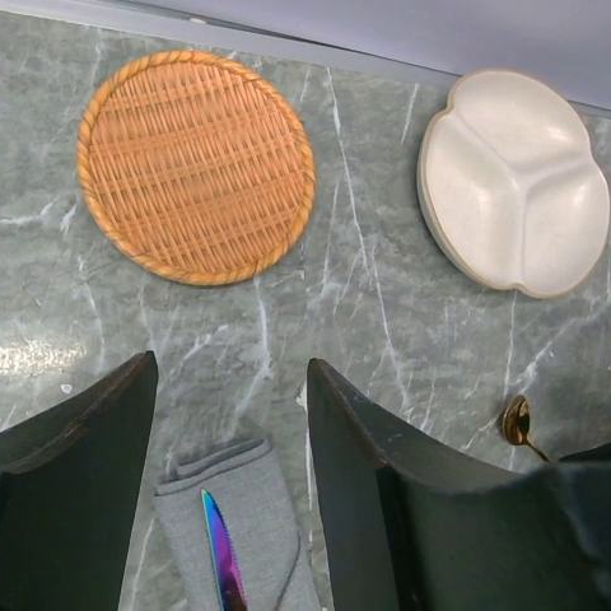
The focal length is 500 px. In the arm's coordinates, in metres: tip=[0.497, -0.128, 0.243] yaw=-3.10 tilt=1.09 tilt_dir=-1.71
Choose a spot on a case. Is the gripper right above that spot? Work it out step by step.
Case: pixel (265, 511)
Spot straight below the gripper: (143, 384)
Gap right in the image ≈ 0.093 m
Gap up in the image ≈ -0.091 m
Image right, in the arm's axes = (cos(yaw), sin(yaw)) = (cos(-3.10), sin(-3.10)) = (-0.999, -0.042)
Image up, in the arm's axes = (-sin(yaw), cos(yaw)) = (0.042, -0.999)
Move = gap right × image right + gap up × image up = 0.093 × (-0.999, -0.042) + (-0.091) × (0.042, -0.999) = (-0.097, 0.087) m
Target = tip + move = (0.497, -0.128) + (-0.097, 0.087) = (0.400, -0.041) m
Length of the move = √((-0.097)² + 0.087²) = 0.130 m
Lined up (within 0.02 m)? 0.130 ≥ 0.02, so no
